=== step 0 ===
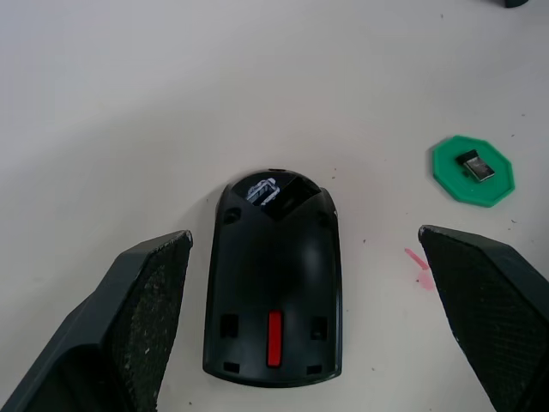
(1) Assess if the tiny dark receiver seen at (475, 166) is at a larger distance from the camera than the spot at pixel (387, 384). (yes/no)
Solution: yes
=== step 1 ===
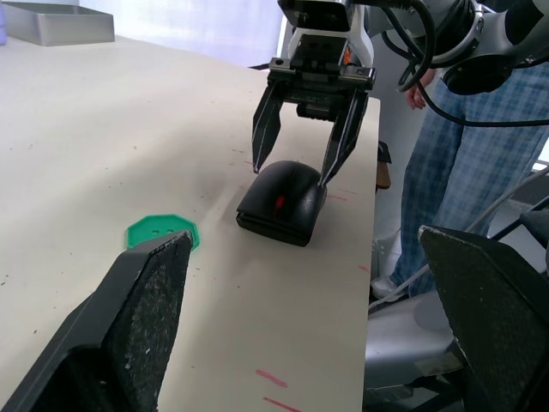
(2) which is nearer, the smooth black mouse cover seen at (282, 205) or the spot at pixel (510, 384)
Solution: The spot at pixel (510, 384), by the look of it.
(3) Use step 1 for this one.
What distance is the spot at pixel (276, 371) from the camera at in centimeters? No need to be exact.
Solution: 16 cm or so.
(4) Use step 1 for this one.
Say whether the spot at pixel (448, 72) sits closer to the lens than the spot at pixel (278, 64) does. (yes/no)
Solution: no
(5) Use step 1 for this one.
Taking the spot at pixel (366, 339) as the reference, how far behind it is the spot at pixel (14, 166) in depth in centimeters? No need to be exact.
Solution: About 8 cm.
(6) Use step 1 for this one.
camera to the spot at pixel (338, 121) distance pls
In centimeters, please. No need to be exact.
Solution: 24 cm.
